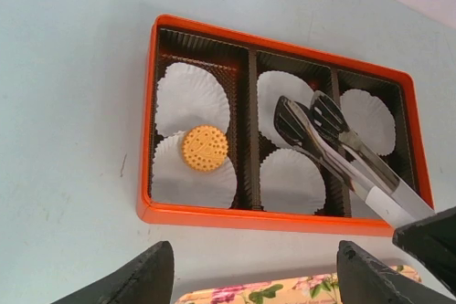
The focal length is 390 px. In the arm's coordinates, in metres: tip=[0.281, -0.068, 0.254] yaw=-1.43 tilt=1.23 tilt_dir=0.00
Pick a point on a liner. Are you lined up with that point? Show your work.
Liner: pixel (288, 180)
Spot straight below the gripper: (161, 301)
Offset right in the picture: about 0.128 m
Offset up in the picture: about 0.135 m
Picture right, in the arm's axes = (cos(yaw), sin(yaw)) = (cos(-1.43), sin(-1.43)) = (0.140, -0.990)
Picture up, in the arm's axes = (-sin(yaw), cos(yaw)) = (0.990, 0.140)
Move = offset right * picture right + offset up * picture up = 0.128 * (0.140, -0.990) + 0.135 * (0.990, 0.140) = (0.152, -0.108) m
Goal = tip + move = (0.281, -0.068) + (0.152, -0.108) = (0.433, -0.176) m
Length of the move = sqrt(0.152^2 + (-0.108)^2) = 0.186 m
Lined up (within 0.02 m)? 0.186 >= 0.02, so no
